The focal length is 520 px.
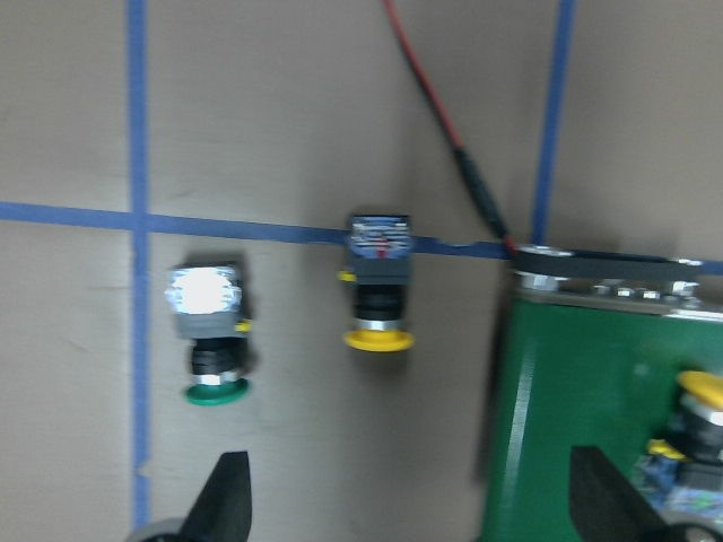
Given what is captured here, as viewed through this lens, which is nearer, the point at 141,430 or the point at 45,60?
the point at 45,60

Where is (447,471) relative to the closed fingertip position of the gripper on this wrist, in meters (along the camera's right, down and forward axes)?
(0.044, 0.077, 0.194)

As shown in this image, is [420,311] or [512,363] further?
[420,311]

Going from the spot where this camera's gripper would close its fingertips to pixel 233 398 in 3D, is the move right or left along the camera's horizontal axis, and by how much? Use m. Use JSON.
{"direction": "left", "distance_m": 0.086}

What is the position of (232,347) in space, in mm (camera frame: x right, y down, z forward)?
(-75, 42, 298)

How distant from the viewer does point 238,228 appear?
1.011ft

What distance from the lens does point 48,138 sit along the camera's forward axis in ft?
0.940

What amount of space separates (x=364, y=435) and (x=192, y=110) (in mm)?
225

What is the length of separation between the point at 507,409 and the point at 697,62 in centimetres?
24.6

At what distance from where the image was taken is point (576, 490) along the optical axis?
0.140 m

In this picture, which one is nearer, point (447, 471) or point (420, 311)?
point (420, 311)

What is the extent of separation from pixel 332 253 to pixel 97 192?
0.450 feet

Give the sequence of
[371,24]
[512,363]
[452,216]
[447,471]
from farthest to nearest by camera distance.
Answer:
[447,471]
[452,216]
[371,24]
[512,363]

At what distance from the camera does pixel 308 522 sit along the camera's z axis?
35.1 cm

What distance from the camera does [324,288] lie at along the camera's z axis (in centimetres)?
32.2

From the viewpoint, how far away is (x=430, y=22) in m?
0.299

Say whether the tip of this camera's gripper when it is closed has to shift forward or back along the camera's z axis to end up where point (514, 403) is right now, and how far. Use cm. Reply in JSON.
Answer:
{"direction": "forward", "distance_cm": 11.3}

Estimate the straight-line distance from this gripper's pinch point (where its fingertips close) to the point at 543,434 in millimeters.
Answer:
146

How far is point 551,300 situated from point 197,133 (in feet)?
0.696

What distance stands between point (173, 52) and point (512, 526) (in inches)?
12.49

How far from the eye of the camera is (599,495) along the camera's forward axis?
0.125 meters

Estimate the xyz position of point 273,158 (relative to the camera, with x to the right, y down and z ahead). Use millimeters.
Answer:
(-52, -66, 303)

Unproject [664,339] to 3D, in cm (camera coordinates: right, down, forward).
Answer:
(15.8, 3.5, 27.6)

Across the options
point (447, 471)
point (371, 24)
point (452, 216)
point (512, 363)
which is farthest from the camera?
point (447, 471)

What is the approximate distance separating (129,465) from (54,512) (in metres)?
0.056

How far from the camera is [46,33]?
277 mm

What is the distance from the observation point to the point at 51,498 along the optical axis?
0.326 m
